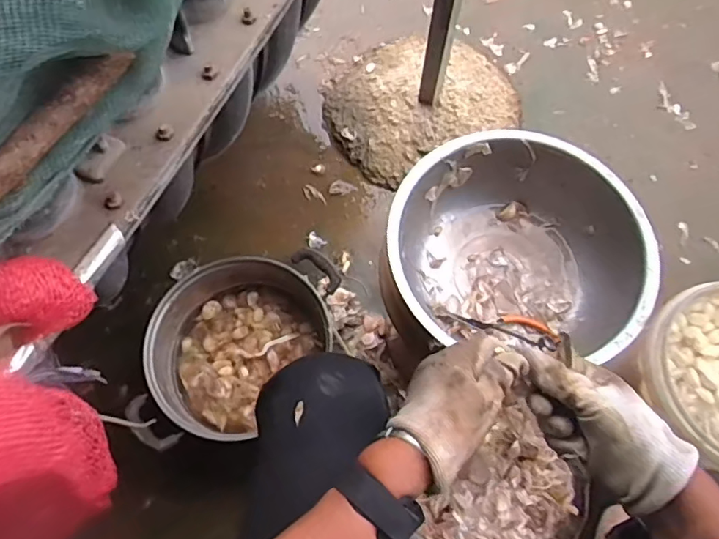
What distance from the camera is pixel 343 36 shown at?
4.082 ft

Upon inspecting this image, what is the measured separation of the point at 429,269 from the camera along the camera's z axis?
2.370ft

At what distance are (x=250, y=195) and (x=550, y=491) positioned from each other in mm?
768

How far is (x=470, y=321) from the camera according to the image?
2.229 feet

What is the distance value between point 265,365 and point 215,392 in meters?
0.091

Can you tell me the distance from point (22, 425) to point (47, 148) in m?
0.194

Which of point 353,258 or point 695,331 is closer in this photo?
point 695,331

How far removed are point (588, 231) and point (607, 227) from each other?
0.024 m

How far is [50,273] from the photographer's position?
0.402m

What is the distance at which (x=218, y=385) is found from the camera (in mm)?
871

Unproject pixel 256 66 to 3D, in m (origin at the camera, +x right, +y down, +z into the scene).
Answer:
(-0.146, -0.288, 0.753)

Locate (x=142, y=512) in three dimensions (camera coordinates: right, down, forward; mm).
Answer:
(-342, 383, 838)

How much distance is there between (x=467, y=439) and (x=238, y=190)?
2.725 feet

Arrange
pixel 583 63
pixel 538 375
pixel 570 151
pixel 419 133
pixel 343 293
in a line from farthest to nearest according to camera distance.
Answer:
pixel 583 63
pixel 419 133
pixel 343 293
pixel 570 151
pixel 538 375

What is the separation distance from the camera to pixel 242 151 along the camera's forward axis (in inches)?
43.84

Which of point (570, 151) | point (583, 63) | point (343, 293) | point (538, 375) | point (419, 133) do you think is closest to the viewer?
point (538, 375)

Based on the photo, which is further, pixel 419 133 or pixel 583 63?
pixel 583 63

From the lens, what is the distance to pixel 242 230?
1.070 meters

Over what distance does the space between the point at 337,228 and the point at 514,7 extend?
28.59 inches

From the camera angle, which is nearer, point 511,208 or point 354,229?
point 511,208

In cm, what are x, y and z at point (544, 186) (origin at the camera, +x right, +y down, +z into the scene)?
(25.3, -11.4, 72.9)

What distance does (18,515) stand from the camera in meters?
0.425

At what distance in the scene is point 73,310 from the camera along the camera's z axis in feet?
1.378
